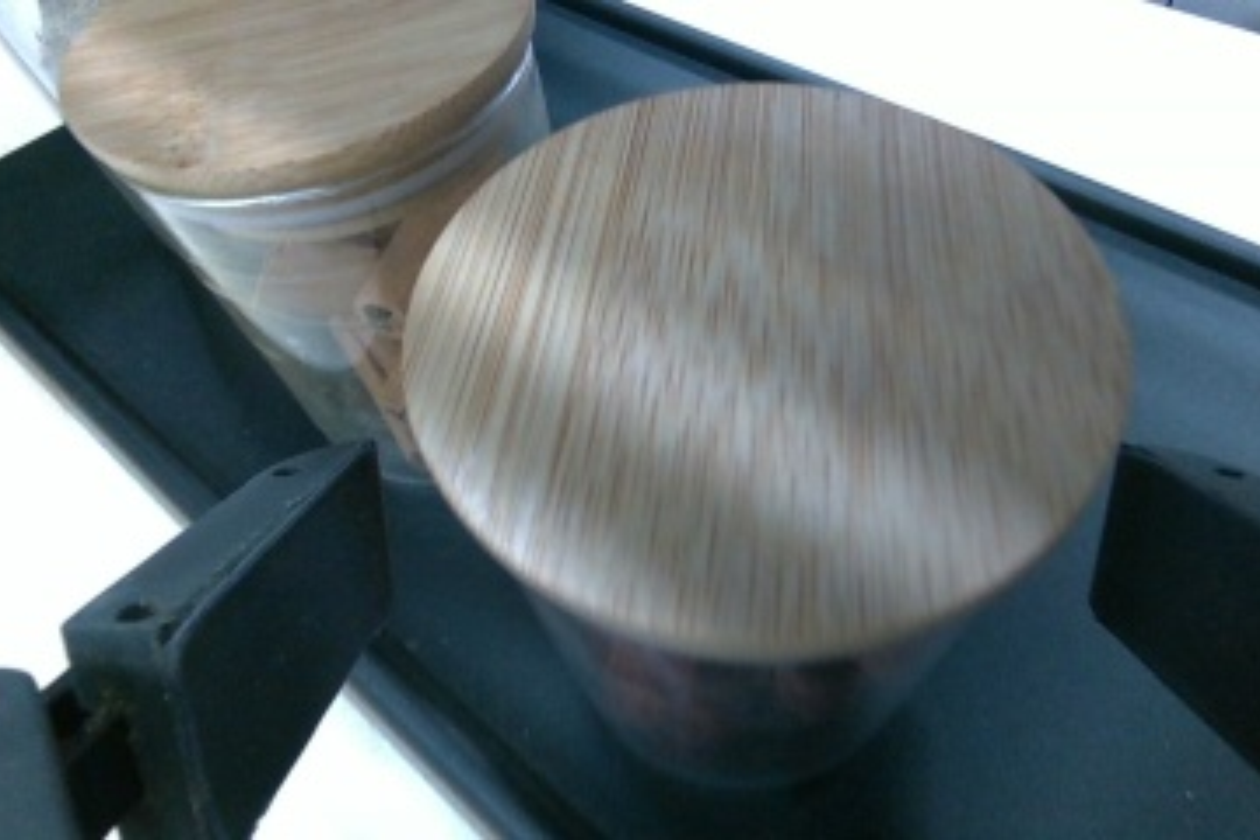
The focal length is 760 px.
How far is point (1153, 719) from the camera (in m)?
0.131
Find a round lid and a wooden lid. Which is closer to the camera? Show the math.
Round lid: at (232, 99), depth ≈ 10.0 cm
Wooden lid: at (768, 348), depth ≈ 7.1 cm
Compare the depths: 7.1 < 10.0
Closer: wooden lid
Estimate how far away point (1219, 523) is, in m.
0.074
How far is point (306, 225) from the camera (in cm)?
10.2
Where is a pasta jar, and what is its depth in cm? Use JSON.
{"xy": [302, 124], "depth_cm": 9.7}
